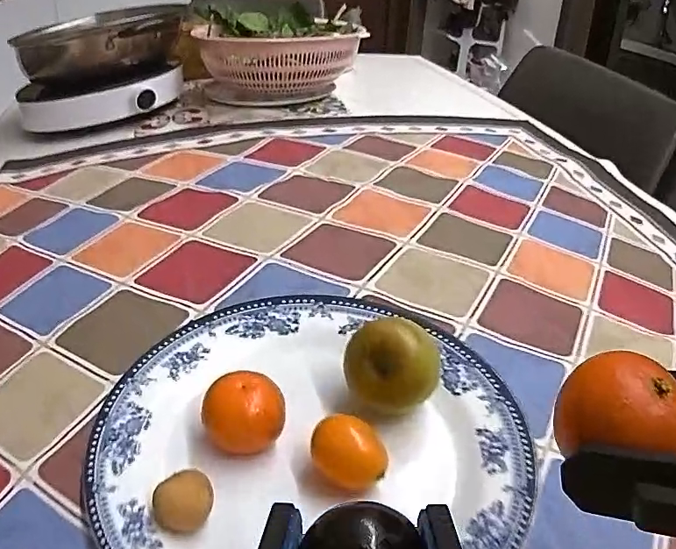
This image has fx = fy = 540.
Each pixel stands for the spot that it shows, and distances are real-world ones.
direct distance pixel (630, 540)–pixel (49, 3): 1960 mm.
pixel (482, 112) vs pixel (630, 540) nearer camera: Pixel (630, 540).
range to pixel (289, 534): 104 mm.
